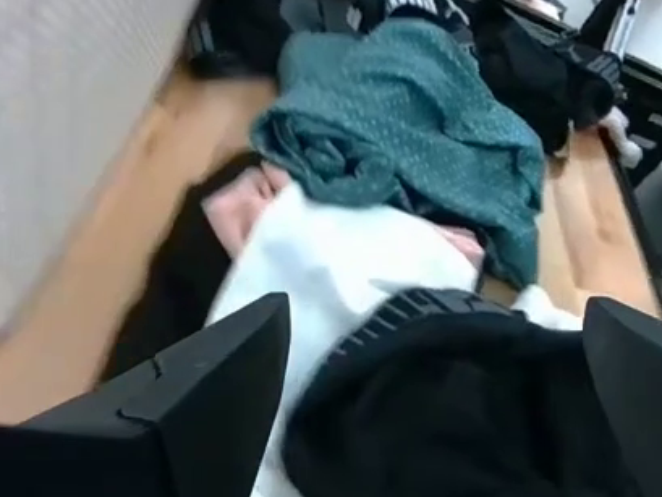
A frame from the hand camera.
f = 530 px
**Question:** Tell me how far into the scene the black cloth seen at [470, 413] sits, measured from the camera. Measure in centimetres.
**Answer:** ~28.5 centimetres.

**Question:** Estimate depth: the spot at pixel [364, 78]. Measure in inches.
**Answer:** ~14.5 inches.

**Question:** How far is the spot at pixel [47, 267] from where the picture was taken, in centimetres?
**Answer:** ~29.9 centimetres.

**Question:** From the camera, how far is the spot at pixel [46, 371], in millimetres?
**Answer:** ~270 millimetres.

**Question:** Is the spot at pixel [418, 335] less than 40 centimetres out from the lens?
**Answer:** Yes.

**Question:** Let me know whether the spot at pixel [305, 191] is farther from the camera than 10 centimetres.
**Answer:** Yes.

